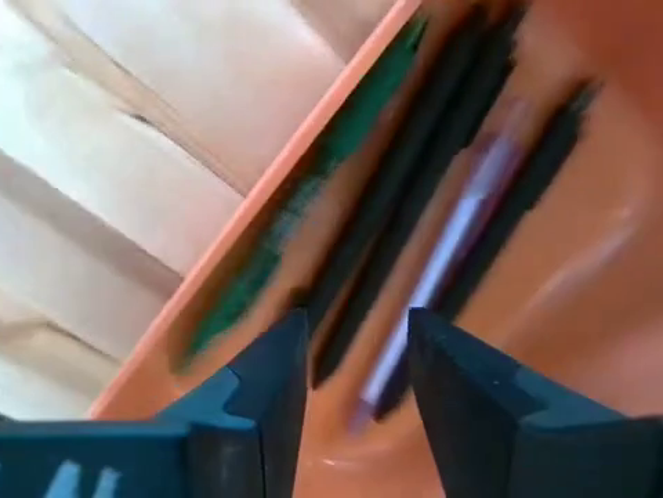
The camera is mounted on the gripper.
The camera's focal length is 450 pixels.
**distance camera the surface at (x=346, y=376)
Round it. Don't use digits.**
Eighteen centimetres.

**Please tell me the depth of the surface at (x=206, y=195) as seen from the camera. Round it. Don't use digits.**
Fourteen centimetres.

**The surface at (x=142, y=205) closer than 19 centimetres to the lens? (Y/N)**
Y.

**Of the surface at (x=80, y=382) and the surface at (x=421, y=396), which has the smaller depth?**
The surface at (x=421, y=396).

**How much is the distance from the surface at (x=142, y=205) to the surface at (x=278, y=378)? Round it. Don't use digits.**
Ten centimetres.

**Depth reading at the surface at (x=477, y=310)? Round it. Don't use digits.**
Eighteen centimetres.

**Distance, the surface at (x=206, y=195) to the surface at (x=346, y=376)? Round it. Don't use digits.**
Nine centimetres.

**Give me the depth of the surface at (x=278, y=378). Round it. Don't use digits.**
Seven centimetres.

